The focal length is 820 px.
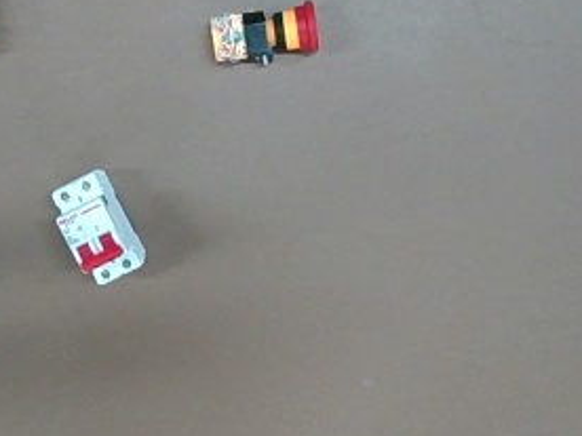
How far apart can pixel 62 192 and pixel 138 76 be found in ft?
0.349

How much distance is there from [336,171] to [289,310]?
11.5cm

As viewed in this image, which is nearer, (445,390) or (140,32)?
(140,32)

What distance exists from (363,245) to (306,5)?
0.189 m

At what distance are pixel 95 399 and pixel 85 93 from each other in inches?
9.59

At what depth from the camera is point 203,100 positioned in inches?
24.27

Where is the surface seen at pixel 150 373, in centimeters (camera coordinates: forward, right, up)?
(64.9, -11.2, -12.4)

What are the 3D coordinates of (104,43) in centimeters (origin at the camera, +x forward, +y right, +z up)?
(60.4, -14.2, 13.3)

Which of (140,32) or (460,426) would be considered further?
(460,426)

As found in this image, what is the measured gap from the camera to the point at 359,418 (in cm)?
66.5

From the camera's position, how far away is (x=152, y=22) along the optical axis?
60.4 centimetres

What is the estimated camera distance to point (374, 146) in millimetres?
630

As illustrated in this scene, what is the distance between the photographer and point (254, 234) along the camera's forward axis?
63.6 centimetres

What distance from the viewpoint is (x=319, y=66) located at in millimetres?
618

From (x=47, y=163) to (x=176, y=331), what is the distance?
166mm

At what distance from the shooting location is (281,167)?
24.76 inches

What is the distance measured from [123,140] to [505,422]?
375mm

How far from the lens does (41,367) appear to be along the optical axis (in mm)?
643

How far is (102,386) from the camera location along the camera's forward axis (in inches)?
25.53

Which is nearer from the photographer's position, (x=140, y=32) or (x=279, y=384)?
(x=140, y=32)

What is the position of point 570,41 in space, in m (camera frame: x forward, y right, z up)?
(0.625, 0.209, 0.134)
